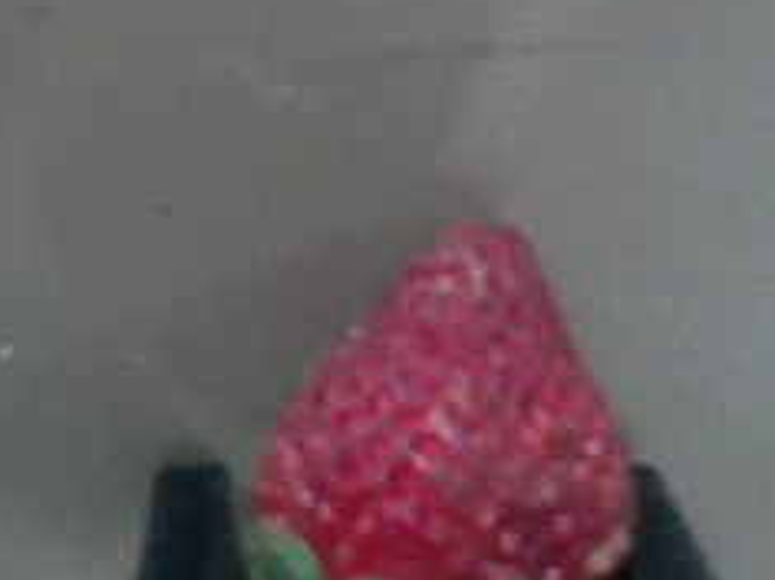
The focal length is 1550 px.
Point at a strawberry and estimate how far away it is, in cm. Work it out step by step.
Pixel: (443, 479)
Edges: (314, 371), (621, 552)
Apparent size = √((621 - 314)² + (552 - 371)²) = 356 px
Real size ≈ 2.9 cm
Depth = focal length × real size / apparent size = 1550 × 2.9 / 356 = 12.6 cm
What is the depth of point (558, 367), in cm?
12.7
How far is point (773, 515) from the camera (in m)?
0.154
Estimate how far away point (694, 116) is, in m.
0.131
